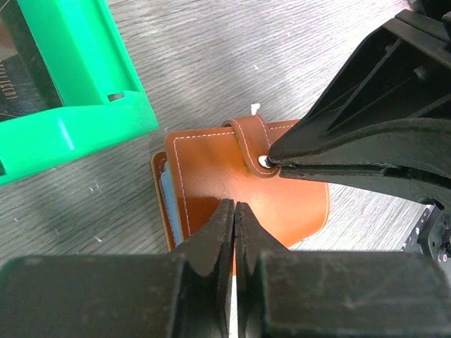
How far must you still advance to be level with the strap @ [249, 126]? [millimeters]
39

Distance of the card holder @ [208, 169] from the gripper fingertips? [millimeters]
22

Is the strap @ [249, 126] on the gripper's line, within 30 mm? (Y/N)
Y.

